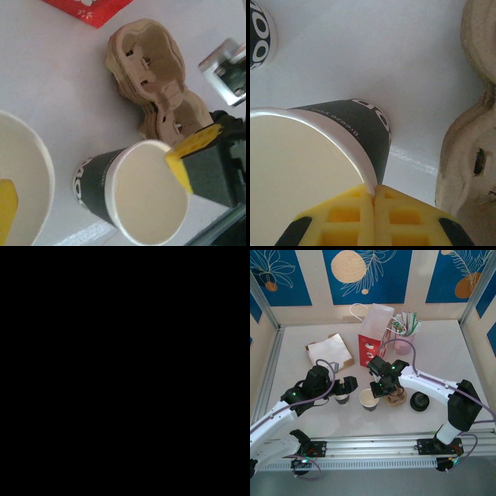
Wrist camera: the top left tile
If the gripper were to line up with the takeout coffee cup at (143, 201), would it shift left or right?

right

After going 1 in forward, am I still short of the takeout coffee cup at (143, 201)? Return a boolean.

true

